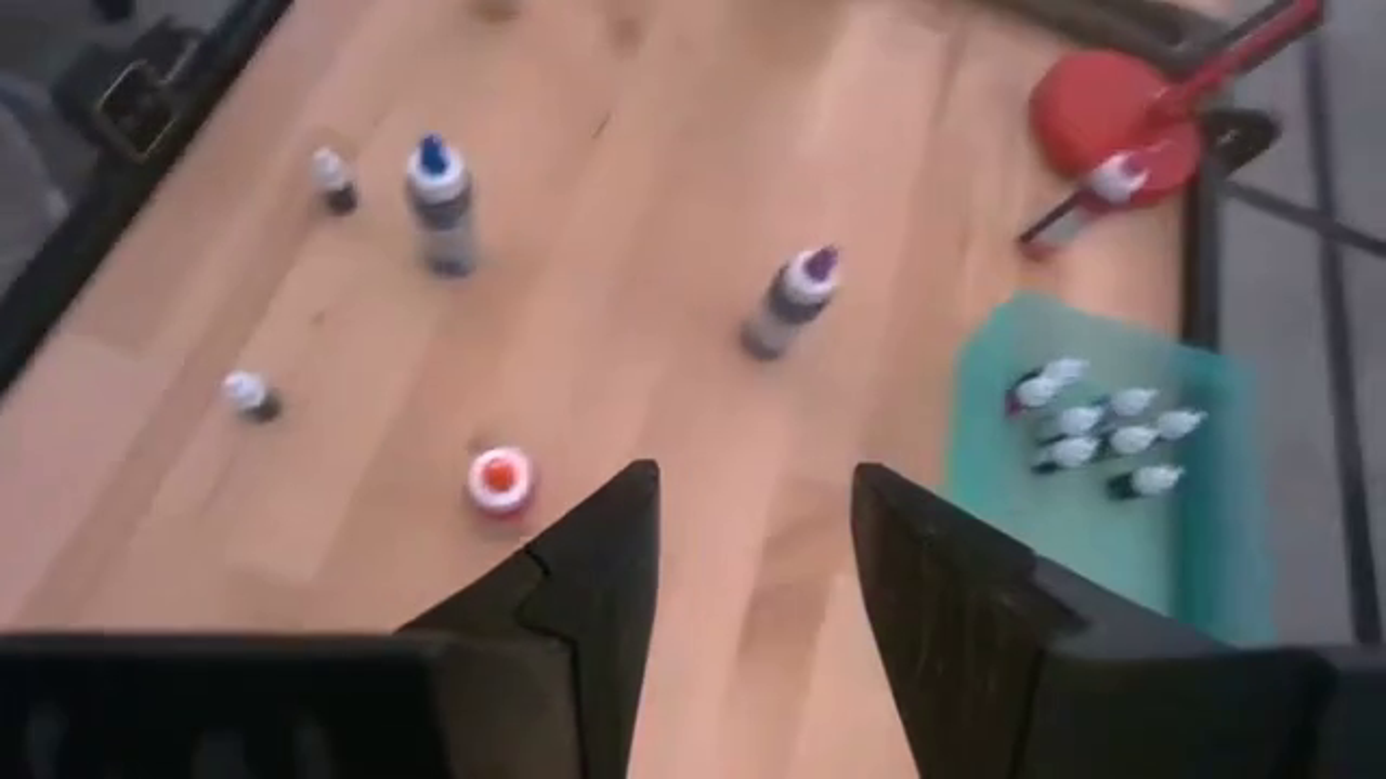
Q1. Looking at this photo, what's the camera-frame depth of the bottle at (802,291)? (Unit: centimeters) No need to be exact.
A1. 39 centimeters

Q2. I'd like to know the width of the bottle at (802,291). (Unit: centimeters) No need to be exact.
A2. 3 centimeters

